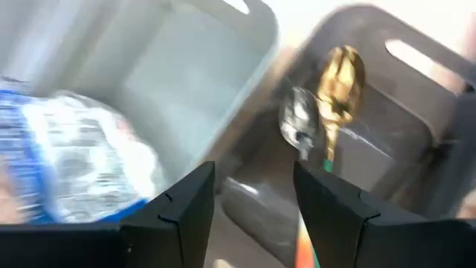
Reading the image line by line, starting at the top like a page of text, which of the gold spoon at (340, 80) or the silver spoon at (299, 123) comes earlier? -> The gold spoon
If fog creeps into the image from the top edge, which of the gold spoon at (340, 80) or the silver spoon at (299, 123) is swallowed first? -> The gold spoon
